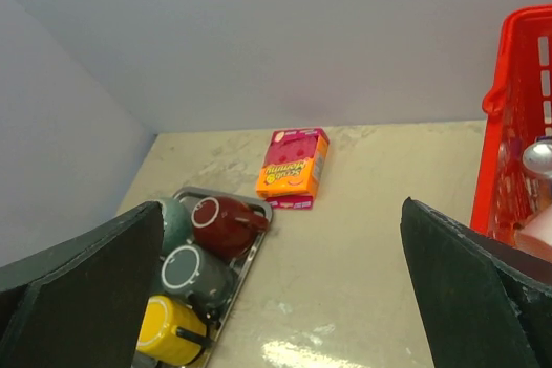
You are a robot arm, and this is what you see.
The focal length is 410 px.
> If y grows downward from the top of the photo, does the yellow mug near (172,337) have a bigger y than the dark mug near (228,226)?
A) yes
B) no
A)
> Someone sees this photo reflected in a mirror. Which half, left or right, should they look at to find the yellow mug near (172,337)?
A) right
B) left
A)
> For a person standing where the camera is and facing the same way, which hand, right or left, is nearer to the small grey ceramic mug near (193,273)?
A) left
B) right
A)
